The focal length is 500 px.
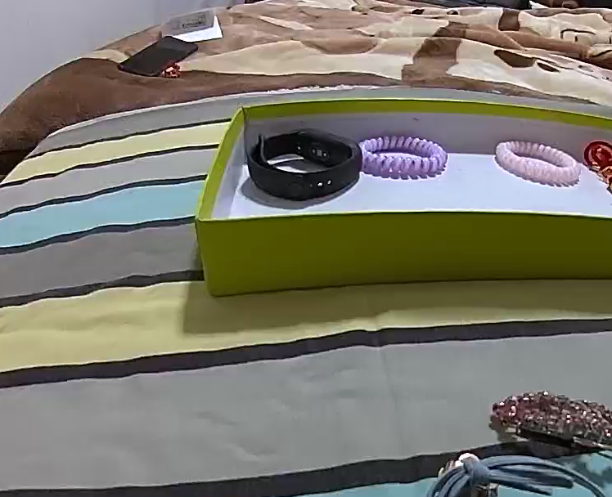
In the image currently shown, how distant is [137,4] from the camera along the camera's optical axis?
5.903 ft

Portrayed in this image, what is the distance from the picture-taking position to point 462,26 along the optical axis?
1.056 metres

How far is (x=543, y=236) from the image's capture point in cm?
18.3

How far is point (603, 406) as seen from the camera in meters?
0.136

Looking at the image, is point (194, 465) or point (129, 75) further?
point (129, 75)

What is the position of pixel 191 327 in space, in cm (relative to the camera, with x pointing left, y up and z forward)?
(4.4, -2.7, 18.5)

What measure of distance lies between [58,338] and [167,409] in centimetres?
6.9

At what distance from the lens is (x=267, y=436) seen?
0.142 m

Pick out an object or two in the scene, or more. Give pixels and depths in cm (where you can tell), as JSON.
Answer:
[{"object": "pink rhinestone clip", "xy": [565, 419], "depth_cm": 13.1}, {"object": "black band", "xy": [303, 164]}, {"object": "purple coil", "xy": [406, 156]}, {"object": "phone", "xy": [158, 55], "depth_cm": 84.4}, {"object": "pink coil", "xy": [537, 162], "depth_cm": 30.1}, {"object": "lime green tray", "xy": [483, 250], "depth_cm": 18.7}]

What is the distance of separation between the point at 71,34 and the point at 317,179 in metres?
1.720

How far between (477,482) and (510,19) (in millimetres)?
1357

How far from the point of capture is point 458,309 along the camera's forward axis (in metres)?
0.182

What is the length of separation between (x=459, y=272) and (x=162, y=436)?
0.126m

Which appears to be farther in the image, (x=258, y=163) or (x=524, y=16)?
(x=524, y=16)

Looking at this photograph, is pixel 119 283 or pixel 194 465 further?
pixel 119 283

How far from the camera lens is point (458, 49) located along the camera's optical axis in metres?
0.862

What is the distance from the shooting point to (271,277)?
0.193 meters

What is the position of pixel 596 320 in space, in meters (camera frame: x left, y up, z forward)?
(-0.114, -0.024, 0.174)
